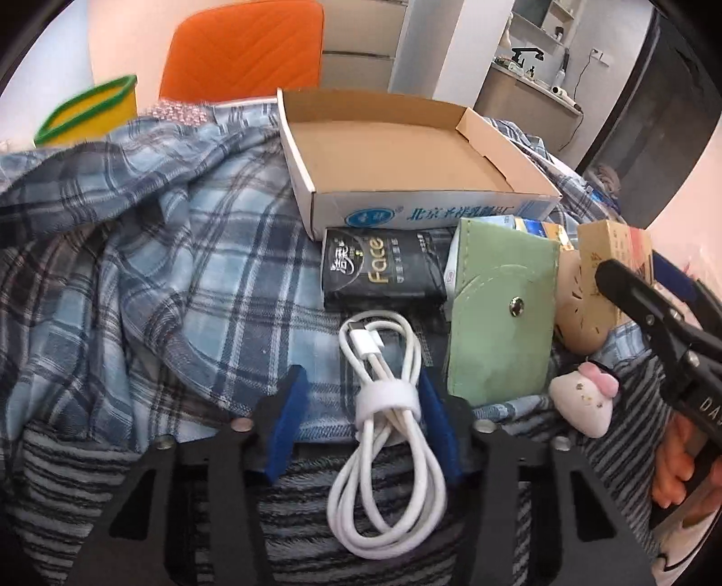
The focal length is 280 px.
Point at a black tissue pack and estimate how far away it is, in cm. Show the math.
Location: (369, 269)
Endpoints: (321, 268), (440, 268)
Apparent span = 440 - 321 = 119 px
True span ≈ 6.3 cm
Depth = focal length · true span / apparent span = 280 · 6.3 / 119 = 14.8 cm
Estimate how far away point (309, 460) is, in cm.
8.2
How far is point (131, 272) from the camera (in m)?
0.130
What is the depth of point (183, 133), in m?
0.201
